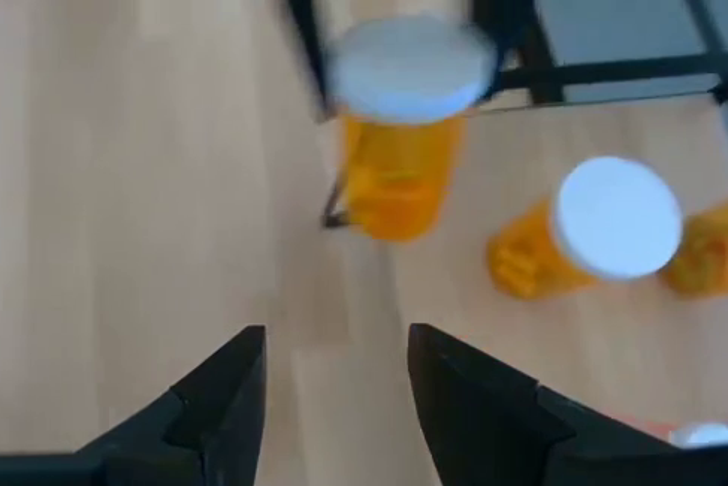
With respect to the gripper, is the translucent orange medicine bottle at (411, 68) located on the left or on the right? right
Is the gripper going to be short of the translucent orange medicine bottle at (411, 68) even after moving 5.5 in in the direction it points? no
To aim the TCP right at the translucent orange medicine bottle at (411, 68), is that up or down in the image? up
